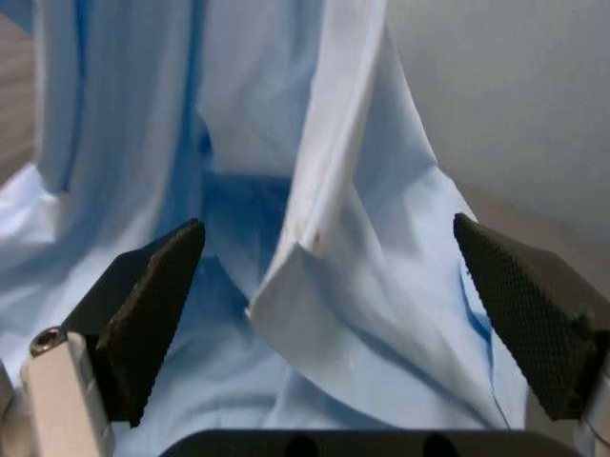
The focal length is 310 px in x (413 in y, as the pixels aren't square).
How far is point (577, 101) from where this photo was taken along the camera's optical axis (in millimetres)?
416

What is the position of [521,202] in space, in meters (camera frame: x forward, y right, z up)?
(0.500, 0.358, 0.034)

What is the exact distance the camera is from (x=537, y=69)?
0.425 meters

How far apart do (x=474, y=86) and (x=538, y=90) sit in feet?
0.272

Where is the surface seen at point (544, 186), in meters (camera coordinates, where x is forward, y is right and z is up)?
(0.474, 0.375, 0.051)

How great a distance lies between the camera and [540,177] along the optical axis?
0.474 metres

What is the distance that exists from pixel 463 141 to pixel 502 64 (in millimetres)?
100

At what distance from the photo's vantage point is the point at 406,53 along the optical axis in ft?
1.654

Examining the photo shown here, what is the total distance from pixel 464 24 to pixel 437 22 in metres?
0.039

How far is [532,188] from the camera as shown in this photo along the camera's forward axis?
0.484m

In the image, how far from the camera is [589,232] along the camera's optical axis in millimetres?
464

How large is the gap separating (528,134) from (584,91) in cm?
7.0

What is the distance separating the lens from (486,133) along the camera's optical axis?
491 mm

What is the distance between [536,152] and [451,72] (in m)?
0.156

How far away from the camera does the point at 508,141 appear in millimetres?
477

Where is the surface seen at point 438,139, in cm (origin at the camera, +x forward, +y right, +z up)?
(53.2, 23.5, 11.8)

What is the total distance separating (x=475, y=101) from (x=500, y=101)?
0.035 m

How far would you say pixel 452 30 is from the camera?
46.0cm
